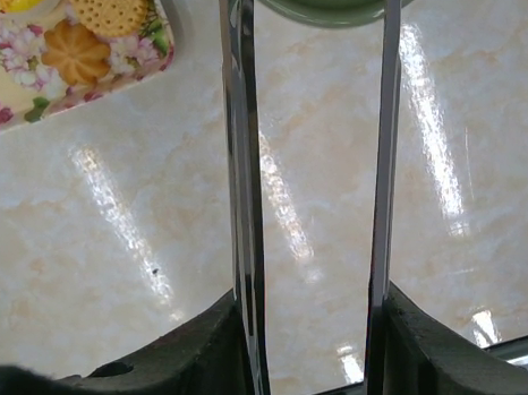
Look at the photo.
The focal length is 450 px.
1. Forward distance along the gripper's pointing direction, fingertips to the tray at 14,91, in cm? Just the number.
19.4
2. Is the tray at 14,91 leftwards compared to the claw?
yes
